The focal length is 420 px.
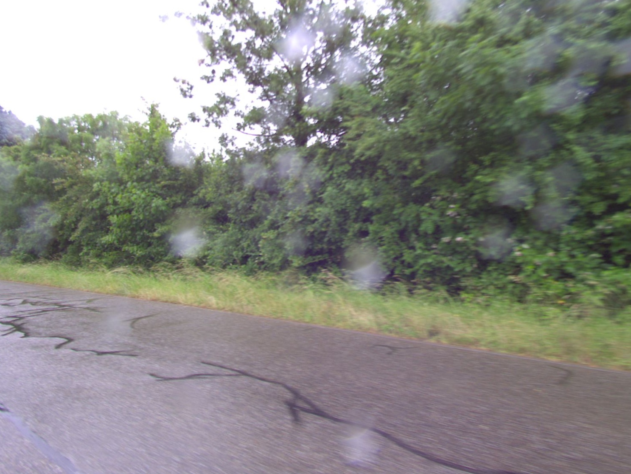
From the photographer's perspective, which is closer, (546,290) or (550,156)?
(546,290)

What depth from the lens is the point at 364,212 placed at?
33.1ft

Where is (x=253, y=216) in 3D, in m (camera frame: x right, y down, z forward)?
(-1.75, -0.56, 11.75)

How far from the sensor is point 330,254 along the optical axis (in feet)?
36.1

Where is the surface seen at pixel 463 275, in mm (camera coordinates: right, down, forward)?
(2895, 731, 8513)

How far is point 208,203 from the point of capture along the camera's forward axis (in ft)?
48.8

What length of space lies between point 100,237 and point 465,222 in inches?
557

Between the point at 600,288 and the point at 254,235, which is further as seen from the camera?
the point at 254,235

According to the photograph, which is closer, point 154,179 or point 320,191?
point 320,191

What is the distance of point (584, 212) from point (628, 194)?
923 mm

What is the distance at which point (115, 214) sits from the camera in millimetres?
15424

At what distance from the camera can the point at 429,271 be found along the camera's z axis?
9.67 m

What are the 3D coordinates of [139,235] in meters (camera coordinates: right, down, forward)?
(-6.33, -0.05, 14.88)

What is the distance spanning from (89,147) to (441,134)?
52.0ft

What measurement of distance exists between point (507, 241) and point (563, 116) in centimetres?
229

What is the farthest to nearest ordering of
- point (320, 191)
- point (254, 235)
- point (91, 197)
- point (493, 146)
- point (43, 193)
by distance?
point (43, 193) → point (91, 197) → point (254, 235) → point (320, 191) → point (493, 146)

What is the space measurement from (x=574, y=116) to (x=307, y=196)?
5715mm

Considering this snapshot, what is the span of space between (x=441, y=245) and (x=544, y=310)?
2.15m

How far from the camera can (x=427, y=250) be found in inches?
340

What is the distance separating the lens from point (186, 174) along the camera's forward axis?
1466 centimetres

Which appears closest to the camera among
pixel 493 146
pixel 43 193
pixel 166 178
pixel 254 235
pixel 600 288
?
pixel 600 288

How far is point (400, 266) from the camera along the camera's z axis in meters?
9.31

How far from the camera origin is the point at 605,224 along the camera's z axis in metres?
6.97
